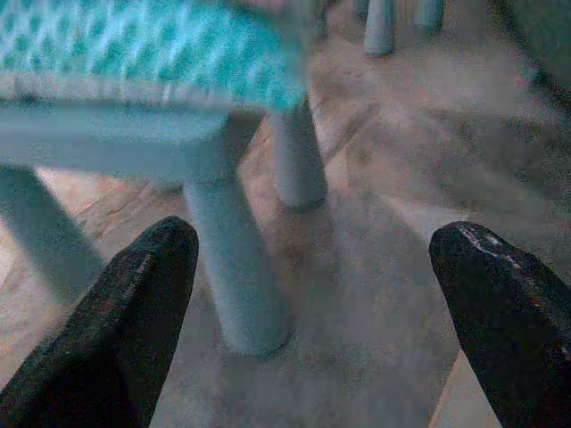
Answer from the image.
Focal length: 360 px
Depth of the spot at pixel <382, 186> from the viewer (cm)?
About 63 cm

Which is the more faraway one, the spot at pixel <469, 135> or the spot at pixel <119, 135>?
The spot at pixel <469, 135>

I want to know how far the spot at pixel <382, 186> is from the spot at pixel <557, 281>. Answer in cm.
About 58 cm

